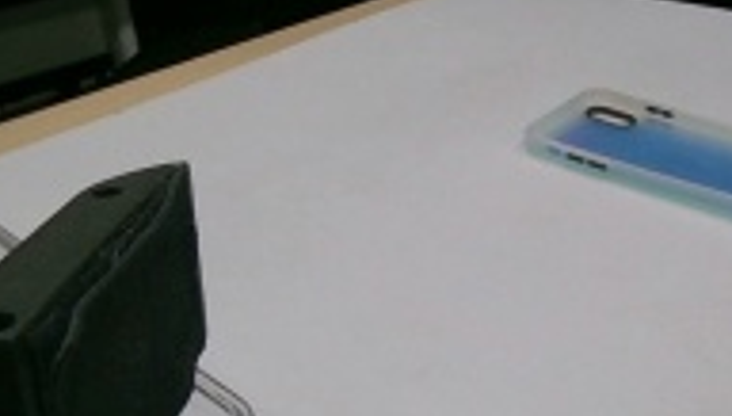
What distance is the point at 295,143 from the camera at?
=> Around 451 mm
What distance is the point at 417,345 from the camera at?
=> Around 294 mm
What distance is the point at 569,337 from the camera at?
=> Around 288 mm
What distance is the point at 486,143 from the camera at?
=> Around 433 mm
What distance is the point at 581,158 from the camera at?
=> Around 403 mm
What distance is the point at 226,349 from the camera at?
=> Around 300 mm
